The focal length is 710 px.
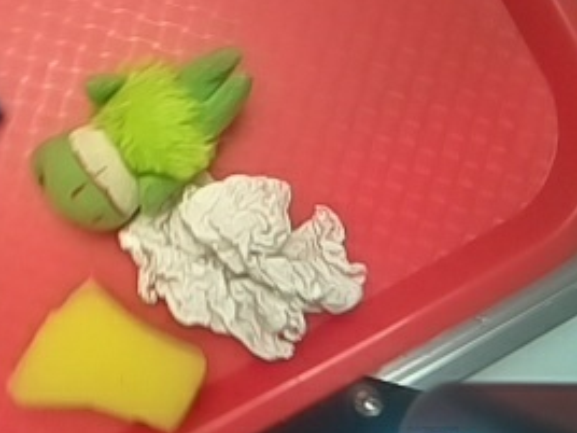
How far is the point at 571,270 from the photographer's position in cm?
27.6

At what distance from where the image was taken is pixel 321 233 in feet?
0.819

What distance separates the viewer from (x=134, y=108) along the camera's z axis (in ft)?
0.718

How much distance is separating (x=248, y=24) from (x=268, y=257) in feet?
0.285

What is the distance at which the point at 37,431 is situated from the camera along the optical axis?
24.1 cm

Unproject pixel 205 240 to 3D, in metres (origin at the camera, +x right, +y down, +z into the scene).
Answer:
(-0.025, 0.007, 0.223)

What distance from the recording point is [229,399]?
0.245 m

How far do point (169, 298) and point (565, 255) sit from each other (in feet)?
0.444

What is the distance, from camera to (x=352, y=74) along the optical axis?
0.868 feet

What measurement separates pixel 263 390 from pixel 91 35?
13.7cm

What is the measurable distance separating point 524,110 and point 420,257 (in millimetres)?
65

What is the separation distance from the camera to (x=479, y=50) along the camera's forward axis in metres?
0.275

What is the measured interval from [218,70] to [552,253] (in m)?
0.129

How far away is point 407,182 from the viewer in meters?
0.269

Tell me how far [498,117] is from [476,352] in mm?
83

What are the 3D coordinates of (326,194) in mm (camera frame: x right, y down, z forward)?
(14, -8, 263)

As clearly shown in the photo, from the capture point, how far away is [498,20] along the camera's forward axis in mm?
277

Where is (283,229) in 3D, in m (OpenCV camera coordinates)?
(-0.001, 0.004, 0.225)
